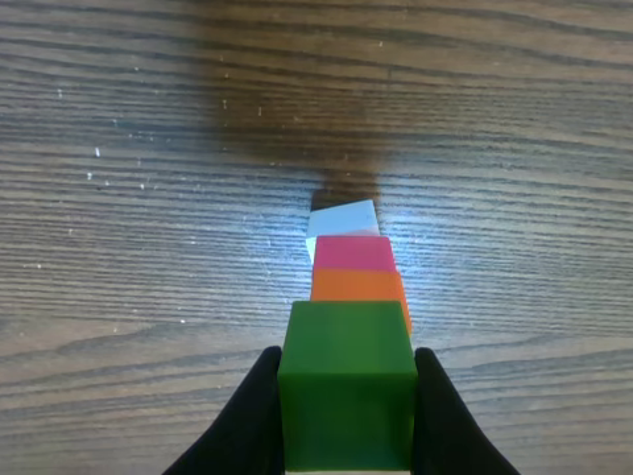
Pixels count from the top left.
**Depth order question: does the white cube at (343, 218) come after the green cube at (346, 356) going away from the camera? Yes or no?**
yes

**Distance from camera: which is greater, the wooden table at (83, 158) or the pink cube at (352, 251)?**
the wooden table

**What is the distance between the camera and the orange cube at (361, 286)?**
0.117 m

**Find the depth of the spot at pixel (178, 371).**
0.213 m

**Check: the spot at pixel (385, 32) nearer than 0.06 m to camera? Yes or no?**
no

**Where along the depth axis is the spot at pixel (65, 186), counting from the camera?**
0.176 m

